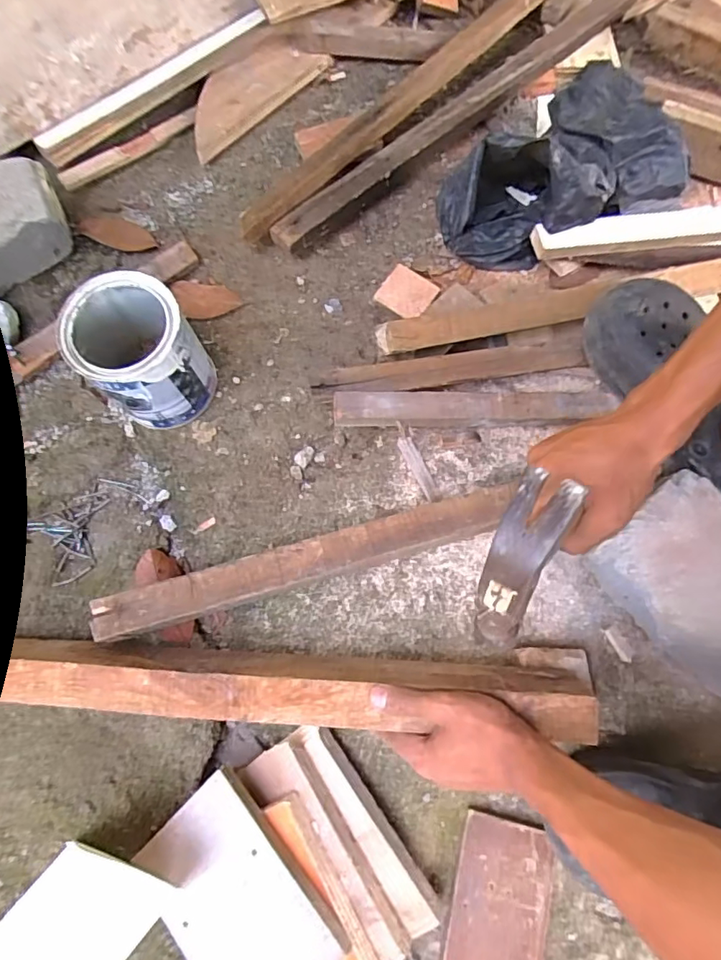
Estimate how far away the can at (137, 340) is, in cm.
54.4
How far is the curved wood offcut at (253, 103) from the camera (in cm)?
70.1
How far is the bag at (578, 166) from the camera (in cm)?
61.2
